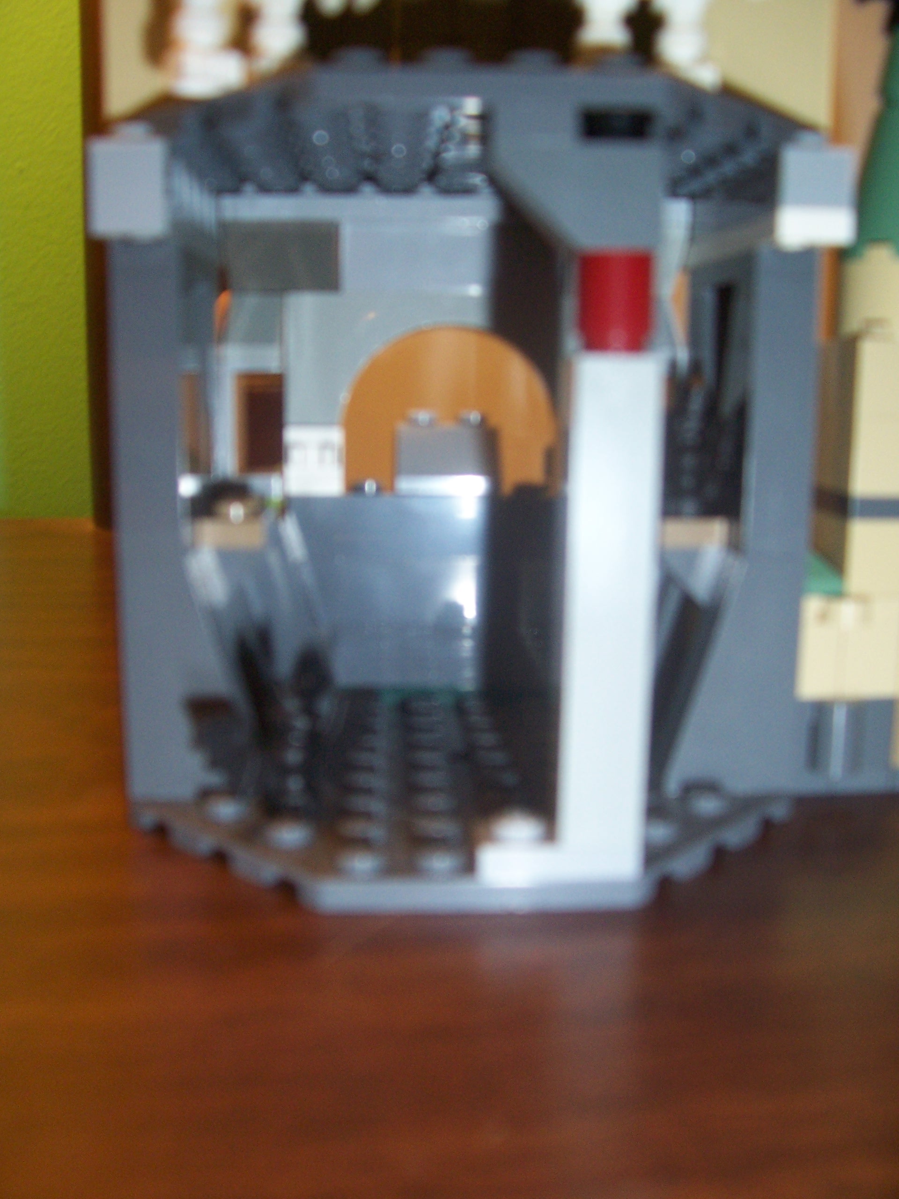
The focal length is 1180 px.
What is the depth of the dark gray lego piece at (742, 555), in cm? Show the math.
Edge pixels: (745, 254), (732, 792)
Physical span: about 6.5 cm
Span in the image = sqrt((745 - 732)^2 + (792 - 254)^2) = 538 px
Distance = focal length * physical span / span in the image = 1180 * 6.5 / 538 = 14.3 cm
